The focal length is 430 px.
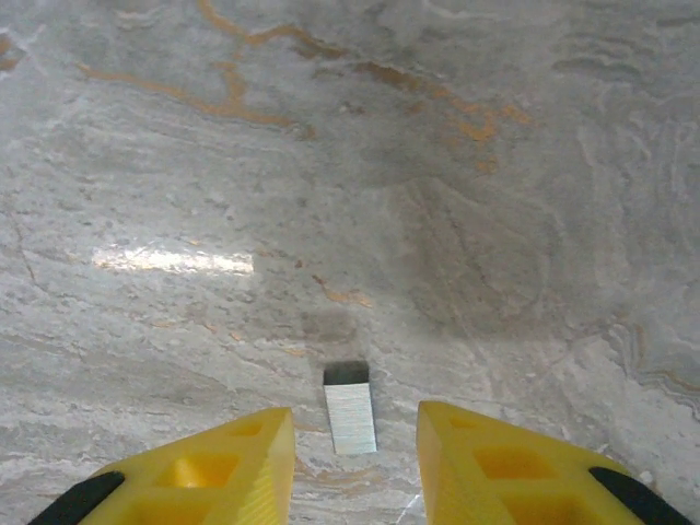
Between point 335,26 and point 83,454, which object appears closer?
point 335,26

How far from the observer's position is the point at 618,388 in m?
0.12

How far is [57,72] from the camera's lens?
0.09 m

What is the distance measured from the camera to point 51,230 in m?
0.10

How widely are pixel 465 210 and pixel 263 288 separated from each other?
0.05m

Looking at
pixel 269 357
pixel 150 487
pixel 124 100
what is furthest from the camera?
pixel 269 357

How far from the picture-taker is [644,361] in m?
0.11

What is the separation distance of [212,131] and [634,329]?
4.45 inches

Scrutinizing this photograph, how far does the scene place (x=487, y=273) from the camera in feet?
0.34

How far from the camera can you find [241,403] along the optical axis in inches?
4.82

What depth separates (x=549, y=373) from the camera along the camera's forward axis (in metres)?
0.12

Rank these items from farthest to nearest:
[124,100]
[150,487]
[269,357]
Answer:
[269,357], [124,100], [150,487]

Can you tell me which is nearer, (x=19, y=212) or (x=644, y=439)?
(x=19, y=212)

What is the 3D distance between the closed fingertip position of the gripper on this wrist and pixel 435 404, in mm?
18

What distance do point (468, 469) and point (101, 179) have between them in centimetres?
9.4

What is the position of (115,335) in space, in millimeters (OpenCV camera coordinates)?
(-63, 19, 113)

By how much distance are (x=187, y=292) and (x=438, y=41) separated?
80 mm

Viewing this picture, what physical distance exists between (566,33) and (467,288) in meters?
0.06

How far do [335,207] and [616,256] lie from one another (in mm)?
67

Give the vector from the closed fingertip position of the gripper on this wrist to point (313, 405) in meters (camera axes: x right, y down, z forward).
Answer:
(-0.012, 0.005, 0.029)

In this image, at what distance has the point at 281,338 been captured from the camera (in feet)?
0.37

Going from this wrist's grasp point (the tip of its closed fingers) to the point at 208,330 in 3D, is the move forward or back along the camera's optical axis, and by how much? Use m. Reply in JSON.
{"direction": "forward", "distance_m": 0.018}

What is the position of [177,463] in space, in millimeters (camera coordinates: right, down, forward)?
(-28, 33, 69)

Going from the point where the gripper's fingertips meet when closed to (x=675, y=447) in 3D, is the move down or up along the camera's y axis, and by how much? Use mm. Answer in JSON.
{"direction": "down", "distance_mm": 20}

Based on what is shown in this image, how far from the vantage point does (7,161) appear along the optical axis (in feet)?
0.30

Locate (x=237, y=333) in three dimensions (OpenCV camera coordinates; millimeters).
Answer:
(-30, 18, 112)
